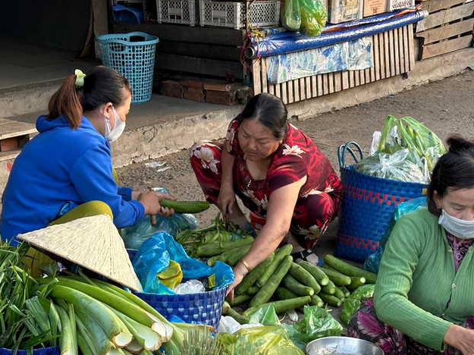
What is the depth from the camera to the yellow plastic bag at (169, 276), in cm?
359.8
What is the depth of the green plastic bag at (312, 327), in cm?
388.7
